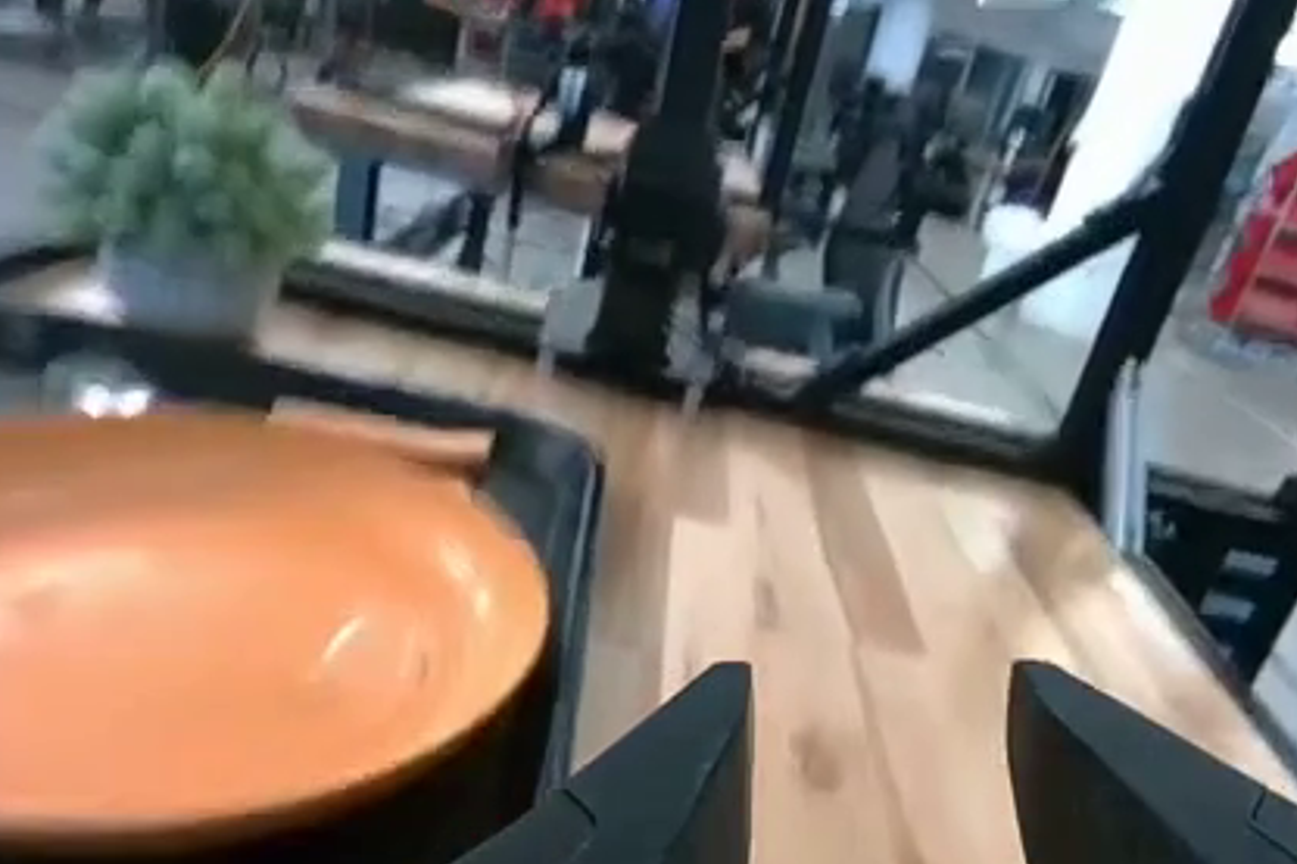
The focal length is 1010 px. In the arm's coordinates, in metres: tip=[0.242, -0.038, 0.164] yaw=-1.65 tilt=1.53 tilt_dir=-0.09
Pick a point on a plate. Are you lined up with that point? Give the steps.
Plate: pixel (166, 622)
Where the gripper would land if lowered straight down: below the picture
Offset right in the picture ≈ -0.204 m
Offset up in the picture ≈ 0.230 m
Picture right, in the arm's axes = (cos(yaw), sin(yaw)) = (cos(-1.65), sin(-1.65)) = (-0.079, -0.997)
Picture up, in the arm's axes = (-sin(yaw), cos(yaw)) = (0.997, -0.079)
Move = offset right · picture right + offset up · picture up = -0.204 · (-0.079, -0.997) + 0.230 · (0.997, -0.079) = (0.245, 0.185) m
New position = tip + move = (0.242, -0.038) + (0.245, 0.185) = (0.487, 0.147) m
Length of the move = √(0.245² + 0.185²) = 0.307 m
Lined up (within 0.02 m)? 0.307 ≥ 0.02, so no
